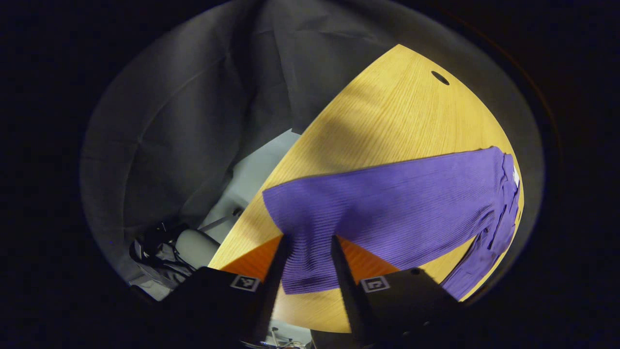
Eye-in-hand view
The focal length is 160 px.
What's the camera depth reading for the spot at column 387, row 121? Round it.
15 cm.

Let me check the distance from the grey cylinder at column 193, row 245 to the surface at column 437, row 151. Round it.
65 cm.

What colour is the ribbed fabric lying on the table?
The fabric is purple.

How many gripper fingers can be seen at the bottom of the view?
Two fingers.

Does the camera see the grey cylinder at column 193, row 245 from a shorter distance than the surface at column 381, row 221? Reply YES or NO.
NO.

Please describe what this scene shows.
A gripper is held over a wood-grain tabletop with a piece of ribbed cloth spread across it. A dark fabric-like backdrop hangs behind the table, and some cables and a pale cylindrical object are down to the left. The view is round, with black around the edges.

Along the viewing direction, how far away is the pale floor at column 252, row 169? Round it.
106 cm.

